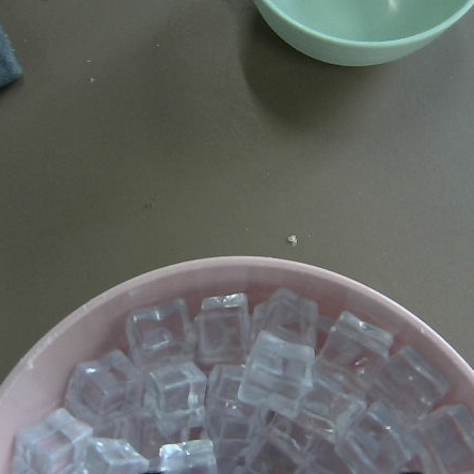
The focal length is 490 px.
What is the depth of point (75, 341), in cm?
19.1
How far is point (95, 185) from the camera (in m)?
0.290
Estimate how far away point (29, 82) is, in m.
0.305
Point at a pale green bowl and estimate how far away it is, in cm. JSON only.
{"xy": [346, 14], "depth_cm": 30.3}
